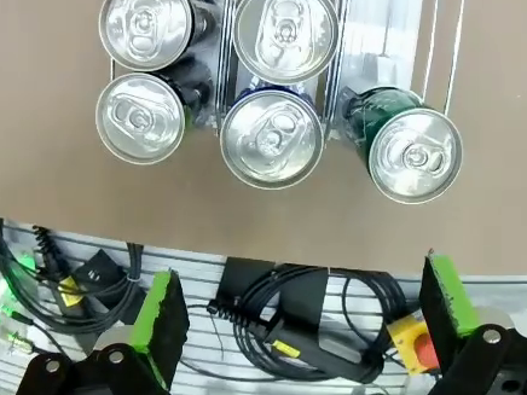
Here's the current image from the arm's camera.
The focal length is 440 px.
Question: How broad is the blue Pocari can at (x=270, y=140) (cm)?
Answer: 5.1 cm

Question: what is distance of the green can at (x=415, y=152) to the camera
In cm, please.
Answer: 21.7 cm

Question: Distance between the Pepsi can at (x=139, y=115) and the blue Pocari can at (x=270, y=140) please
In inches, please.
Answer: 2.9 in

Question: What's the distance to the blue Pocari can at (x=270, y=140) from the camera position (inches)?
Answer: 8.5 in

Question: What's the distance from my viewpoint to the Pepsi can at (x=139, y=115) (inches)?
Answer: 9.1 in

